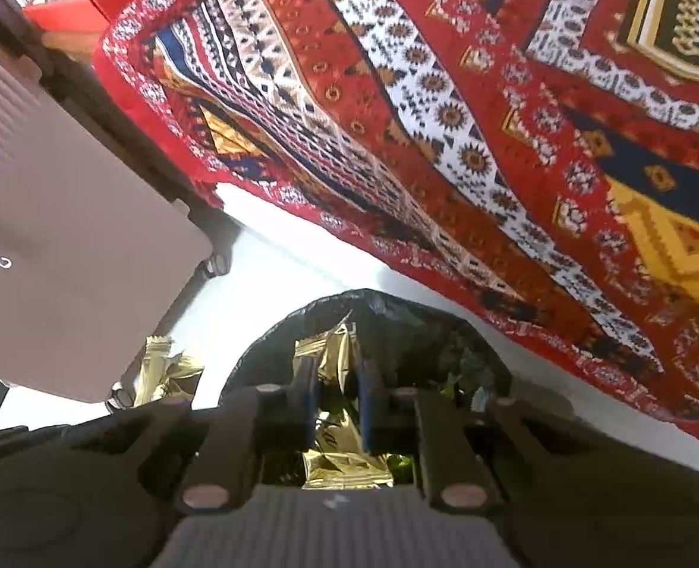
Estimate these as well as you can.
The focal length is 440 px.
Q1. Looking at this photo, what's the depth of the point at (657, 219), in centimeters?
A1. It's roughly 15.3 cm from the lens.

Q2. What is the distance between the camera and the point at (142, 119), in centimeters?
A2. It's about 41.0 cm away.

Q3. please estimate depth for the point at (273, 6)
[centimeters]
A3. It's about 26.6 cm away.

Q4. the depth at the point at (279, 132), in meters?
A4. Somewhere near 0.285 m.

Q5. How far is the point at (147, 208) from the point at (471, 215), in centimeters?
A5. Roughly 70.5 cm in a straight line.

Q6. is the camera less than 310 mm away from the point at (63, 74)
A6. No.

